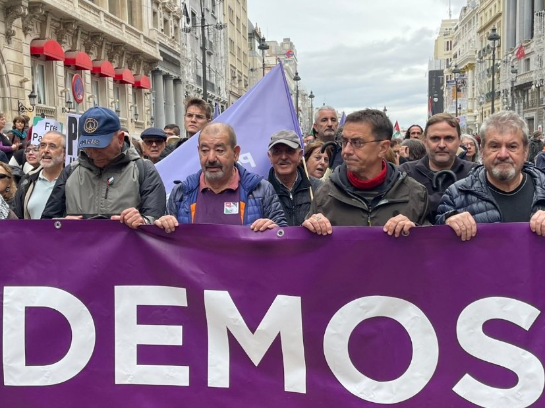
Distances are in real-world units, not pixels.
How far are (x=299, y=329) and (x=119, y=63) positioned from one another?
103 feet

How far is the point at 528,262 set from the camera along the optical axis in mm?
3173

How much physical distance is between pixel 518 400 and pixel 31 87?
71.0 ft

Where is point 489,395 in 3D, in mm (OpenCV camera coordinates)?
(1011, 889, 3180)

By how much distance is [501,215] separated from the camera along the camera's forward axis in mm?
3402

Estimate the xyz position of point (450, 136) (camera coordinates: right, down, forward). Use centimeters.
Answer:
(126, -48, 491)

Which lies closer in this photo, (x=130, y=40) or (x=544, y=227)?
(x=544, y=227)

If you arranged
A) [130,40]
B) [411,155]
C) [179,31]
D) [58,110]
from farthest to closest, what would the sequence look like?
[179,31]
[130,40]
[58,110]
[411,155]

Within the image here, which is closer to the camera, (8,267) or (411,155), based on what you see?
(8,267)

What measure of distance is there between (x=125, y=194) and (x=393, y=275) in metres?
1.61

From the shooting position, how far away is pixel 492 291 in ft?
10.5

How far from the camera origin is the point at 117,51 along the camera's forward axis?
1278 inches

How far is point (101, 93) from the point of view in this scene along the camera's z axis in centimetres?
3122

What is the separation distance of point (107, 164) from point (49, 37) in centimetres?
2241

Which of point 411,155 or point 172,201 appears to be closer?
point 172,201

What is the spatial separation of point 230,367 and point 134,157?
4.63 ft

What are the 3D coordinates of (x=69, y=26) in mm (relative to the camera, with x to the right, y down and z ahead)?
(-7661, -6681, 25942)

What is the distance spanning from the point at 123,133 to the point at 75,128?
3794mm

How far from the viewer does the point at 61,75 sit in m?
25.3

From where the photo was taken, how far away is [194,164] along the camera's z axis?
21.3ft

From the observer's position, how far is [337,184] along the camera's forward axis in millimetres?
3561

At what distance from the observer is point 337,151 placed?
711 cm

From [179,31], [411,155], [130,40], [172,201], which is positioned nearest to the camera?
[172,201]
